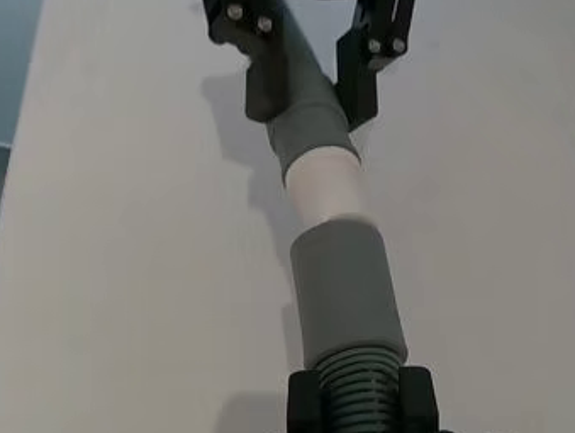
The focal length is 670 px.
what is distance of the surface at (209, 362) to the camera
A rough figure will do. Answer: 27cm
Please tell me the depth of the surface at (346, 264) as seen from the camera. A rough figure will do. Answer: 17cm
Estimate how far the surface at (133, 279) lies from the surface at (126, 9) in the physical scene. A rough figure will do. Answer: 18cm
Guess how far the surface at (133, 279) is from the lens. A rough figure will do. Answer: 28cm
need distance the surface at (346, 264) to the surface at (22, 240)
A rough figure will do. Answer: 16cm
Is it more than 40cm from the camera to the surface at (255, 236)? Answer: no
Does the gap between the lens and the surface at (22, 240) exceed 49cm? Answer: no
